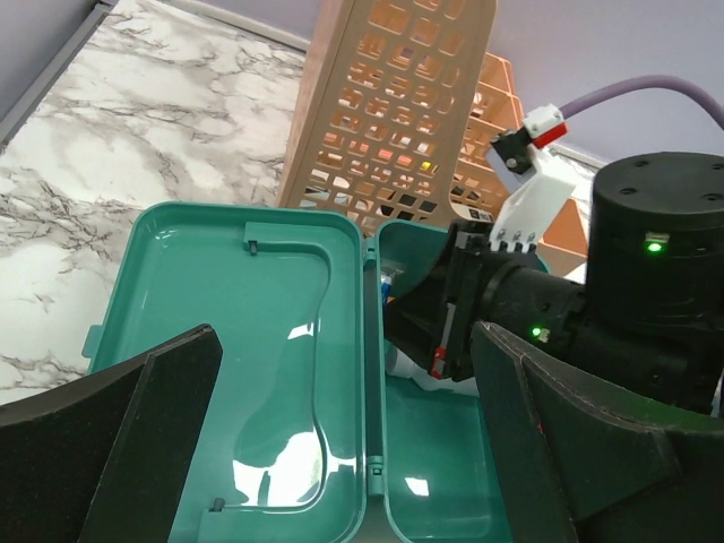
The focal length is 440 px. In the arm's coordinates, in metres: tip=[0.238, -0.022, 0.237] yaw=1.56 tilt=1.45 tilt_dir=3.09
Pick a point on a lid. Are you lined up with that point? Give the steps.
Lid: at (277, 470)
Spot straight below the gripper: (273, 432)
Error right in the image ≈ 0.004 m
Error up in the image ≈ -0.021 m
Image right, in the arm's axes = (cos(yaw), sin(yaw)) = (cos(1.56), sin(1.56)) = (0.011, 1.000)
Image up, in the arm's axes = (-sin(yaw), cos(yaw)) = (-1.000, 0.011)
Move = error right × image right + error up × image up = 0.004 × (0.011, 1.000) + (-0.021) × (-1.000, 0.011) = (0.021, 0.004) m
New position = tip + move = (0.238, -0.022) + (0.021, 0.004) = (0.259, -0.018) m
Distance to move = √(0.021² + 0.004²) = 0.021 m
Lined up (within 0.02 m)? 0.021 ≥ 0.02, so no
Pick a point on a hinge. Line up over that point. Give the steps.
Hinge: at (376, 463)
Spot straight below the gripper: (273, 432)
Error right in the image ≈ 0.050 m
Error up in the image ≈ -0.020 m
Image right, in the arm's axes = (cos(yaw), sin(yaw)) = (cos(1.56), sin(1.56)) = (0.011, 1.000)
Image up, in the arm's axes = (-sin(yaw), cos(yaw)) = (-1.000, 0.011)
Move = error right × image right + error up × image up = 0.050 × (0.011, 1.000) + (-0.020) × (-1.000, 0.011) = (0.021, 0.050) m
New position = tip + move = (0.238, -0.022) + (0.021, 0.050) = (0.259, 0.028) m
Distance to move = √(0.021² + 0.050²) = 0.054 m
Lined up to begin with (within 0.02 m)? 0.054 ≥ 0.02, so no
